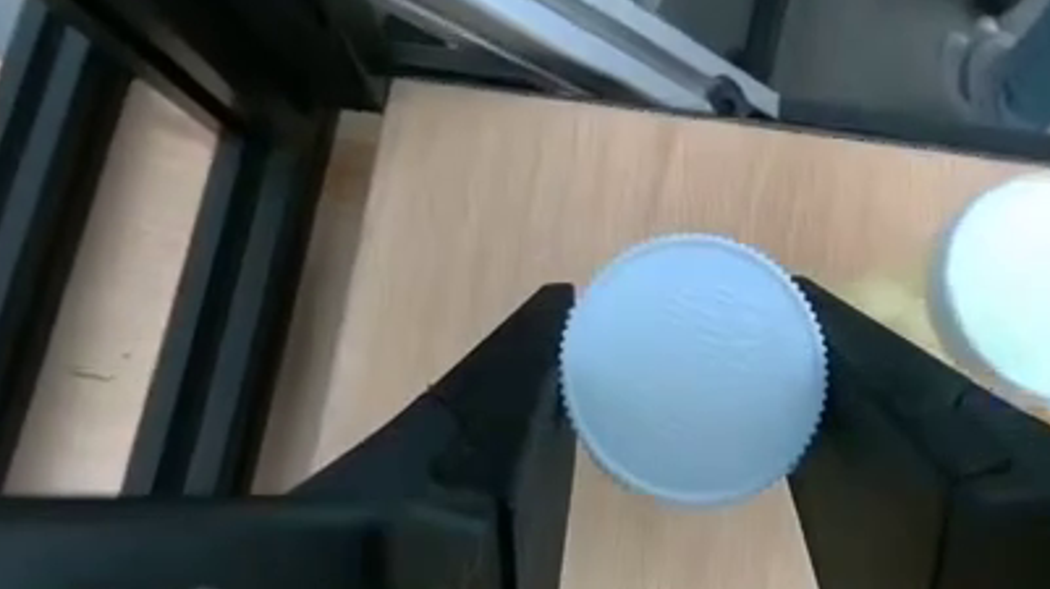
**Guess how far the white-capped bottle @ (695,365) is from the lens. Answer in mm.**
84 mm

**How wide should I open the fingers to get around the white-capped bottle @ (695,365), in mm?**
26 mm

